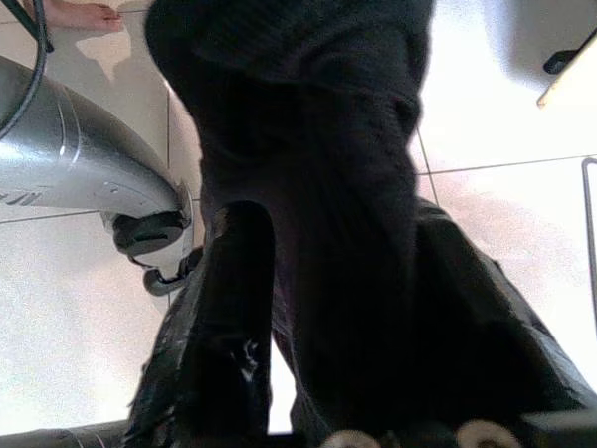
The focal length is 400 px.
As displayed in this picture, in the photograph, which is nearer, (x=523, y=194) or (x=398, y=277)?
(x=398, y=277)

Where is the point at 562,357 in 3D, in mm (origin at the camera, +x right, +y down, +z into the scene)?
(46, 24, 69)

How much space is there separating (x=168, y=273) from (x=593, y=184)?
0.886m

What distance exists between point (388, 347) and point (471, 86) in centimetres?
100.7

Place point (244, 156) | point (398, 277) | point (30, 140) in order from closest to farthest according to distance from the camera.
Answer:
point (398, 277), point (244, 156), point (30, 140)

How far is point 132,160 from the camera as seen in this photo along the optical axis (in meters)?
0.331

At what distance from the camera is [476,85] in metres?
0.926

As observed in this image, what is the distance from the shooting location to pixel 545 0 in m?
1.006

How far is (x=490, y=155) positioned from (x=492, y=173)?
43 millimetres

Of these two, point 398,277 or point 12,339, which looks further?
point 12,339

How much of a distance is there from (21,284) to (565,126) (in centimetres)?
120.6

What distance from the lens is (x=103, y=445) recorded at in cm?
30.2

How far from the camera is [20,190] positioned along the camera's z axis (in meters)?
0.265

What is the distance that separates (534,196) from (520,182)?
4.0 centimetres

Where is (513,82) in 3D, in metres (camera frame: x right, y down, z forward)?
(0.509, -0.335, 0.927)

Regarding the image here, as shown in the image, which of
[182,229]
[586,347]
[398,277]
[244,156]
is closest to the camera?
[398,277]

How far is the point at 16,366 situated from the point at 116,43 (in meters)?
0.764

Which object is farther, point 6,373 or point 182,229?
point 6,373

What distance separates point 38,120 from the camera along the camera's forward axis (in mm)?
245

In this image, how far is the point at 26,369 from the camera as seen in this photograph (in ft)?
2.422

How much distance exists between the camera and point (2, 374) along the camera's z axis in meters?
0.737

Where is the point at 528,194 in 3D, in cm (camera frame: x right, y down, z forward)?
(49.0, -6.2, 83.7)

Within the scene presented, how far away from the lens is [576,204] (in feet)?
2.717
